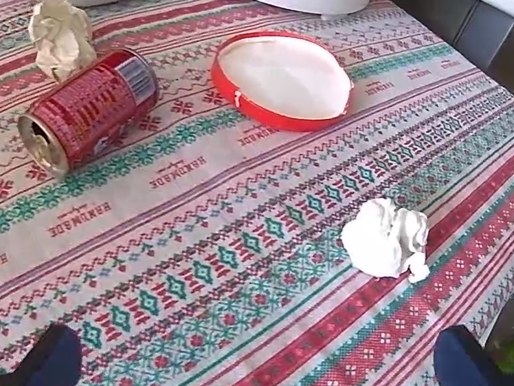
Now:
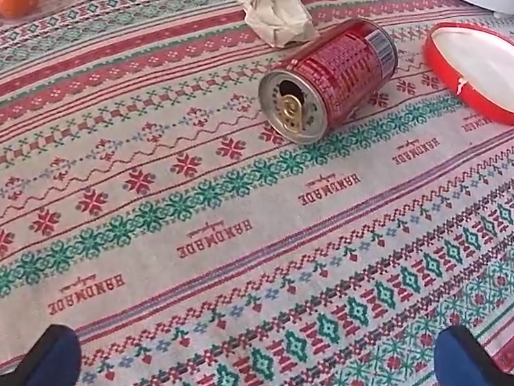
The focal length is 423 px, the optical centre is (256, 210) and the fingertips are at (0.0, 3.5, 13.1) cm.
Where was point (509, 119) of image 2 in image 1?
[300, 126]
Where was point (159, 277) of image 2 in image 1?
out of view
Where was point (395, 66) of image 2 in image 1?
[155, 90]
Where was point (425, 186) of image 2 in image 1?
[180, 208]
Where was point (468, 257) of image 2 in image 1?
[221, 277]
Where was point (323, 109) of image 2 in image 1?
[60, 146]
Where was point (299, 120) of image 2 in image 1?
[49, 157]
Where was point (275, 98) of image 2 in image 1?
[33, 139]
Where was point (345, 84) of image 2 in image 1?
[83, 120]
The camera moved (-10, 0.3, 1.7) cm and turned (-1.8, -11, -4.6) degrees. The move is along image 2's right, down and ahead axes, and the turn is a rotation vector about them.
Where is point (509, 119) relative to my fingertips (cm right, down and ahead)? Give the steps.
Same point in image 1: (300, 126)
Lens distortion: too large to triangulate
Estimated depth ≈ 27.5 cm
Right of the camera ≈ 19.3 cm
Down from the camera ≈ -6.9 cm
Offset = (right, down, depth) - fingertips = (19.3, -6.9, 27.5) - (0.0, 3.5, 13.1) = (19.3, -10.4, 14.4) cm
Between the fingers? no
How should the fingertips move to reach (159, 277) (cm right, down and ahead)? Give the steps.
Same point in image 1: out of view, so can't triangulate
Estimated depth ≈ 19.9 cm
Right of the camera = (x - centre x) · depth / focal length = (159 - 256) · 19.9 / 423 = -4.6 cm
Down from the camera = (y - centre y) · depth / focal length = (277 - 210) · 19.9 / 423 = 3.2 cm
Offset = (right, down, depth) - fingertips = (-4.6, 3.2, 19.9) - (0.0, 3.5, 13.1) = (-4.6, -0.3, 6.8) cm
Between the fingers? no
